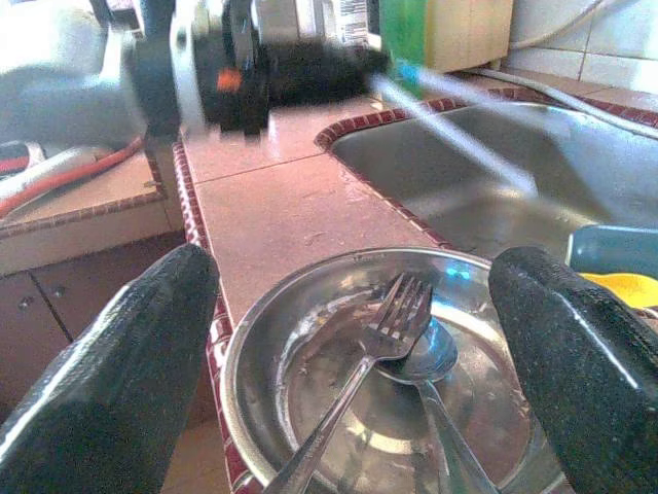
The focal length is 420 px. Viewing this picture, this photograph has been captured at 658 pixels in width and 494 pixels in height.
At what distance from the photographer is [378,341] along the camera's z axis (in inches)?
8.15

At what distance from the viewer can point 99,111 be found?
0.217 meters

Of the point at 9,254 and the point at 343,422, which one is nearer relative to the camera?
the point at 343,422

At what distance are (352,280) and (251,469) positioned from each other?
0.115 metres

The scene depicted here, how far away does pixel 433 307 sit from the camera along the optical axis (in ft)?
0.760

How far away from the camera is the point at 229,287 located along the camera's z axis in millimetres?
278

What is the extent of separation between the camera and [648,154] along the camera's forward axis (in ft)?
1.471

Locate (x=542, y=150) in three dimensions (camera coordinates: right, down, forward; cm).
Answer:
(29.5, -13.1, 57.5)

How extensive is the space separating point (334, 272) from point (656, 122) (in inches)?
16.99

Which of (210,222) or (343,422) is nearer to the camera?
(343,422)

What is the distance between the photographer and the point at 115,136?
0.230m

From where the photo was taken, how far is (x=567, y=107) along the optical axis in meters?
0.532

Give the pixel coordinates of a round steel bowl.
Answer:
[309, 350]

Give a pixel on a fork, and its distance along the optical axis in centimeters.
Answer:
(381, 330), 21.1 centimeters

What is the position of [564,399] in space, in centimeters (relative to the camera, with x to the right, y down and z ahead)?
(4.1, 2.7, 7.2)

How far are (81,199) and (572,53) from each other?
823mm

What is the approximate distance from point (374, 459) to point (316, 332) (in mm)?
73

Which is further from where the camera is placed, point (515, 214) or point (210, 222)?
point (515, 214)

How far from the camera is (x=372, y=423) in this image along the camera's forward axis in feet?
0.596
